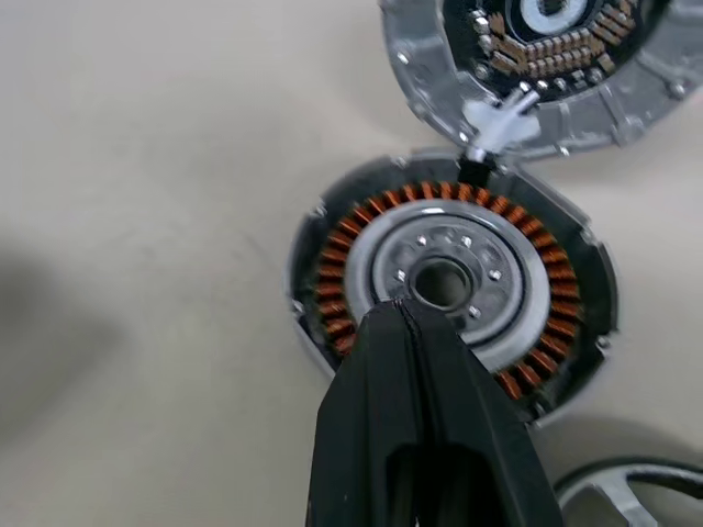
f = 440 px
Operator: Is the surface at (566, 111) more remote from the camera than the surface at (173, 269)? (Y/N)
Robot: N
Operator: How far away does the surface at (461, 397) sit from the point where this was shot?
Robot: 62 mm
Operator: Can you estimate how far the surface at (600, 314) is from the surface at (467, 150)?
Robot: 66 mm
Operator: Could you tell me how far apart the surface at (269, 245) and the surface at (181, 224) really are?
Robot: 39 mm
Operator: Give the depth of the surface at (181, 224) relative to the camera.
Robot: 177 mm
